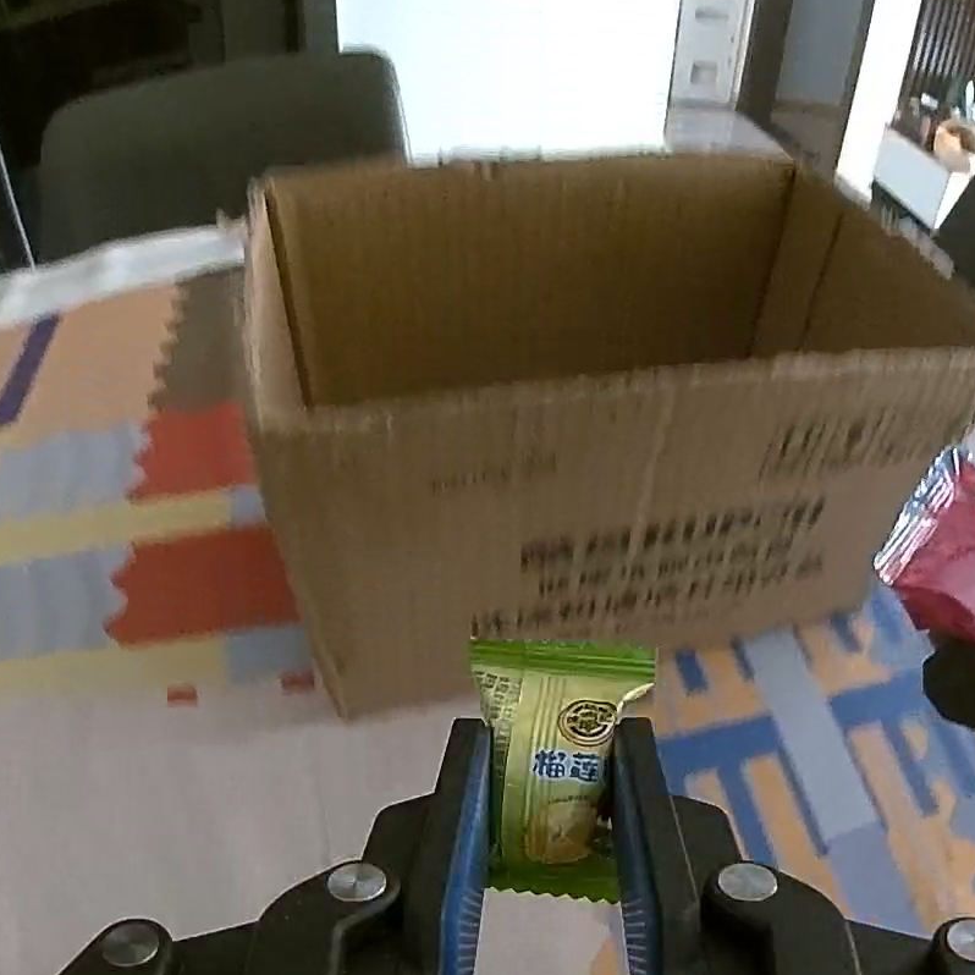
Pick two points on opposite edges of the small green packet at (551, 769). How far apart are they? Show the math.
Real span ≈ 4.0 cm
Opposite edges: (541, 892), (563, 642)
Span in pixels = √((563 − 541)² + (892 − 642)²) = 251 px
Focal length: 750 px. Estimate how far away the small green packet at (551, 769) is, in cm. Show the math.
Depth = focal length × real span ÷ span in pixels = 750 × 4.0 ÷ 251 = 12.0 cm
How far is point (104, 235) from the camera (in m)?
0.577
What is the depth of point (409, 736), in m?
0.270
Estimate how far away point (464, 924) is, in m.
0.076
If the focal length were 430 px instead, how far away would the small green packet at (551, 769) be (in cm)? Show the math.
Depth = focal length × real span ÷ span in pixels = 430 × 4.0 ÷ 251 = 6.9 cm
